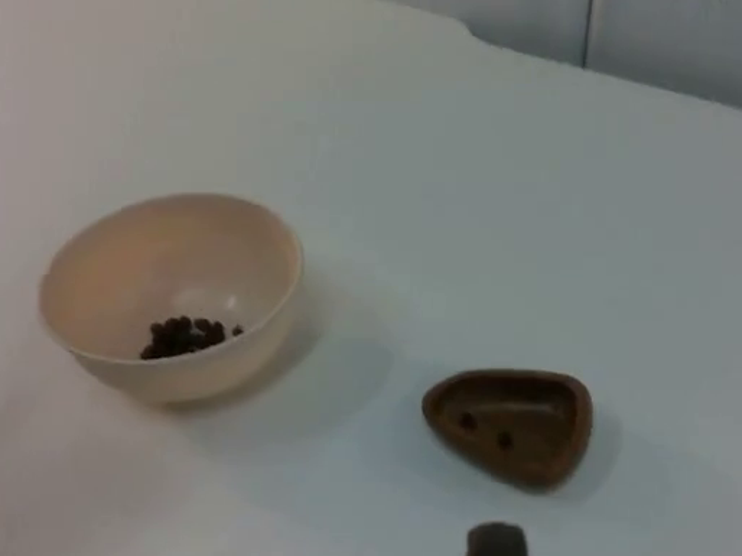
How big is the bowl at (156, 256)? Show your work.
True size ≈ 14.0 cm
Edge pixels: (38, 298), (295, 298)
Apparent size = 295 − 38 = 257 px
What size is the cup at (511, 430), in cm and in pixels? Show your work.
True size ≈ 8.5 cm
Edge pixels: (433, 430), (591, 430)
Apparent size = 591 − 433 = 158 px
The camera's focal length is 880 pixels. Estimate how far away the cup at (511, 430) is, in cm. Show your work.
Distance from the camera = focal length × true size / apparent size = 880 × 8.5 / 158 = 47.3 cm
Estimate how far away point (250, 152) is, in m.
0.700
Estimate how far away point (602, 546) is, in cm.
44.5
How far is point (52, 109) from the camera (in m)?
0.749
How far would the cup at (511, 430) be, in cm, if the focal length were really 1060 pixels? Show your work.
Distance from the camera = focal length × true size / apparent size = 1060 × 8.5 / 158 = 57.0 cm
